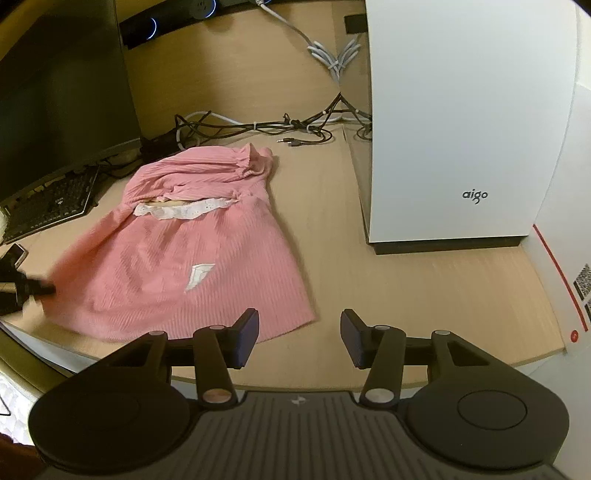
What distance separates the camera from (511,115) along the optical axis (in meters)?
0.170

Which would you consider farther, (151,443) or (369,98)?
(369,98)

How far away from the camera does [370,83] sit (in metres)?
0.177

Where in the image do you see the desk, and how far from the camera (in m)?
(425,295), 0.254 m

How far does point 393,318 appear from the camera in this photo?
0.243 m

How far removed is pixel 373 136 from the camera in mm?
203

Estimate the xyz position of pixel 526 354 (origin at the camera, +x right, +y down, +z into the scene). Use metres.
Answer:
(0.210, 0.099, 0.184)

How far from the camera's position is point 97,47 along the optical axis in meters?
0.295

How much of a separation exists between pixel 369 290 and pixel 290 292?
78mm

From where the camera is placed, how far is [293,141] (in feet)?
1.744

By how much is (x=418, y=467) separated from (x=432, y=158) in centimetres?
22.6

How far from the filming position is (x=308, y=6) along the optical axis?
16.01 inches

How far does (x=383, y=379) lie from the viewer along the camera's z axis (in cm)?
6.4

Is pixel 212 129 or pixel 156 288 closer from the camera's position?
pixel 156 288

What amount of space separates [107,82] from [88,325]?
0.395m

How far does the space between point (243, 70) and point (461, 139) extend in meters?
0.500

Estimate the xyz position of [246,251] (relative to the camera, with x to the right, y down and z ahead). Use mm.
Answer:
(-59, 4, 320)

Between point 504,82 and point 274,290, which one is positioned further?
point 274,290
